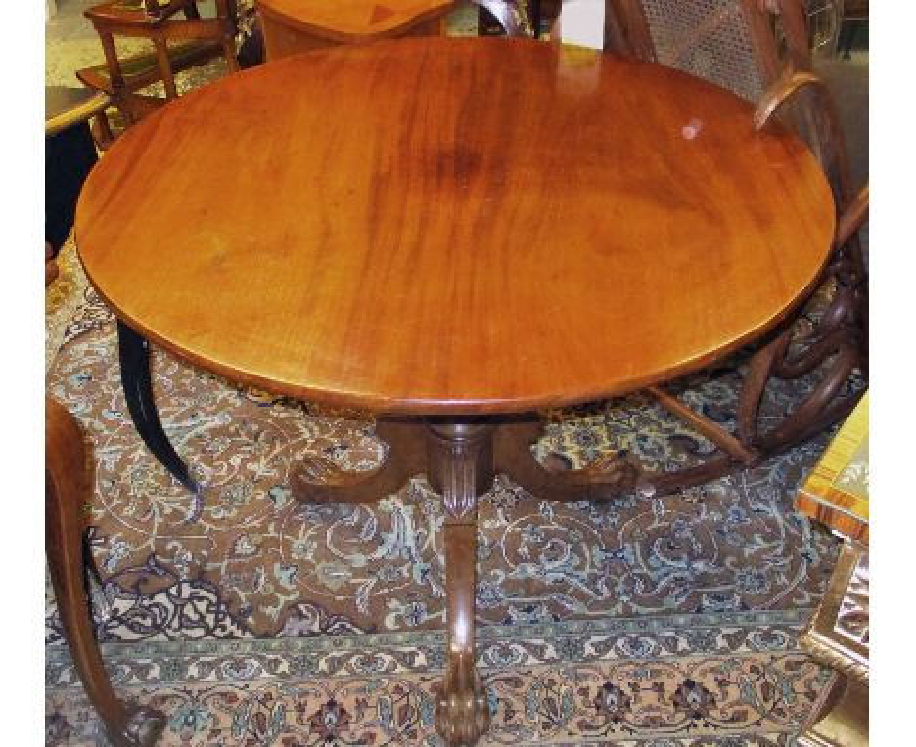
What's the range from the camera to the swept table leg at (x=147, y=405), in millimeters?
Looks like 2493 millimeters.
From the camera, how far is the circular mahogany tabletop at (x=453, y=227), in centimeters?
195.5 centimeters or so.
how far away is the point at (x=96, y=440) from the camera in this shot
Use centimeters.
Looks like 274.4 centimeters.
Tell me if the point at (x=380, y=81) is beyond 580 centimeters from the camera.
Nope
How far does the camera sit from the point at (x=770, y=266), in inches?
About 74.0 inches from the camera.
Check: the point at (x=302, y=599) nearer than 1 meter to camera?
Nope
